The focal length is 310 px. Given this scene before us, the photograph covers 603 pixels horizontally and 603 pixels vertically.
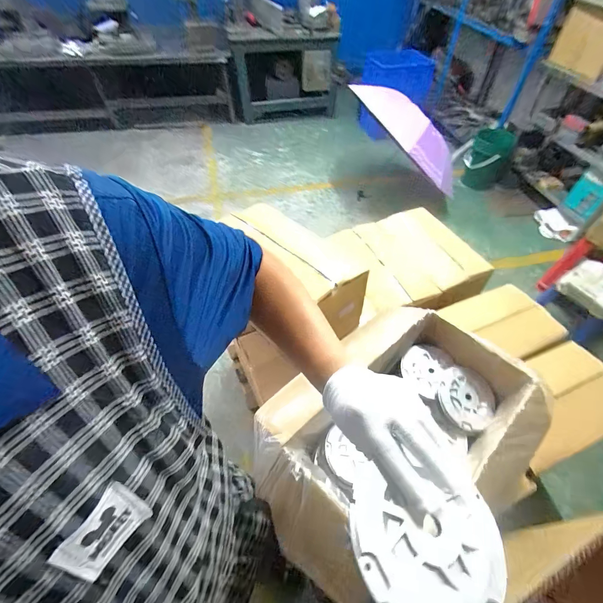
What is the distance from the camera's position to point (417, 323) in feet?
2.172

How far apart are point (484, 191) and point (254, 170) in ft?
5.863

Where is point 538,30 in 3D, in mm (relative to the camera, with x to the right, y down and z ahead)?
(1388, -1561, 1809)

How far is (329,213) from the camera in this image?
234.7cm

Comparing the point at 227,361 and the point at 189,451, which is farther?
the point at 227,361

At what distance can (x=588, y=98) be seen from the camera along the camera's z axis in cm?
159.8

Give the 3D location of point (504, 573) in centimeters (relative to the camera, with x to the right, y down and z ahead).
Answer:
(16.5, 22.0, 21.9)

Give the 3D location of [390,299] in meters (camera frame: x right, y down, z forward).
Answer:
(0.319, -0.004, 1.063)

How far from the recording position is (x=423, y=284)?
103.4 centimetres

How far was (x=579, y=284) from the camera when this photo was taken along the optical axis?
130.9cm

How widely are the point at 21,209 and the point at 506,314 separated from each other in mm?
1081

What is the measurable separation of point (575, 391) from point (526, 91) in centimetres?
205.5

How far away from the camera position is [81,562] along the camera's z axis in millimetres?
176

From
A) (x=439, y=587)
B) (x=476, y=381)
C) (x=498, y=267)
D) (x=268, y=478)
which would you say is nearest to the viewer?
(x=439, y=587)

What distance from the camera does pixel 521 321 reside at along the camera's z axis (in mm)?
886

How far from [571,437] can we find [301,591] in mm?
995

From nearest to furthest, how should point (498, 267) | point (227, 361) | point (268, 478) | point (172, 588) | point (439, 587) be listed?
point (439, 587)
point (172, 588)
point (268, 478)
point (227, 361)
point (498, 267)

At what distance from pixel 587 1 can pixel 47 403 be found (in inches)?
97.89

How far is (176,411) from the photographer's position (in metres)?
0.234

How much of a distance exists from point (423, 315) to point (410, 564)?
20.73 inches

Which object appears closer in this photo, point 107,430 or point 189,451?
point 107,430

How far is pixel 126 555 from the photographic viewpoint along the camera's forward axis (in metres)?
0.201

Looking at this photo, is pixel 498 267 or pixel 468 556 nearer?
pixel 468 556
